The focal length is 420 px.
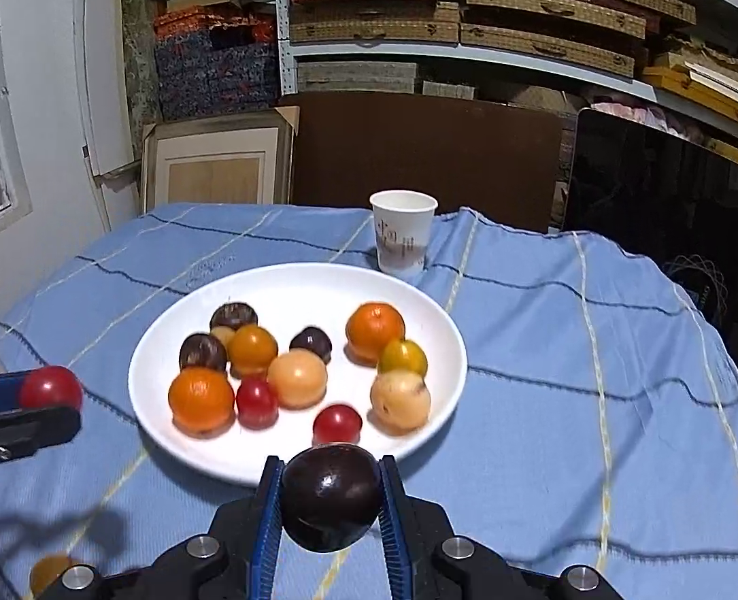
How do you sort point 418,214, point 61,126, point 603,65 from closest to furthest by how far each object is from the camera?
point 418,214, point 603,65, point 61,126

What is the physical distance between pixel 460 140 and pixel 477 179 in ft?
0.422

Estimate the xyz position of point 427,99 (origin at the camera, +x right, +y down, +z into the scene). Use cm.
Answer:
(18.5, -61.4, 116.9)

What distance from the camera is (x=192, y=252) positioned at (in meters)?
0.533

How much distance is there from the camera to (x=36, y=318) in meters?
0.382

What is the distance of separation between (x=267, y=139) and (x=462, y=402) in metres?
1.225

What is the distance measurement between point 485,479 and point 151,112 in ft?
5.856

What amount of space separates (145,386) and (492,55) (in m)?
1.243

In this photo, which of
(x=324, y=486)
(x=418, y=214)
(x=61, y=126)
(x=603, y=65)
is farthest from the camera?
(x=61, y=126)

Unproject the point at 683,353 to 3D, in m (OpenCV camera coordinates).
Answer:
(0.331, 0.040, 0.345)

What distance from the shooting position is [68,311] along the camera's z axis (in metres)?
0.400

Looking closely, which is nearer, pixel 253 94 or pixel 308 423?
pixel 308 423

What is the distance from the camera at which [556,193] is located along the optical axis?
118.2 cm

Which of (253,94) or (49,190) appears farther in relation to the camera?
(253,94)

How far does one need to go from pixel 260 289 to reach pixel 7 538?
31.5 centimetres

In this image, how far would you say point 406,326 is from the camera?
1.188ft

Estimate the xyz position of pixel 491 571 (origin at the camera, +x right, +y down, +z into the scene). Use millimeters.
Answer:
(25, 51, 66)

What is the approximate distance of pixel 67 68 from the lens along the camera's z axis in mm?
1016

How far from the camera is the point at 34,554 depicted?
0.167m

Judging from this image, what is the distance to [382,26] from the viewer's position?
42.72 inches

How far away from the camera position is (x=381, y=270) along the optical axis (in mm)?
484

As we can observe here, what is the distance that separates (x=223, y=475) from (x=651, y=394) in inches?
13.36

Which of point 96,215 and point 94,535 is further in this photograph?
point 96,215
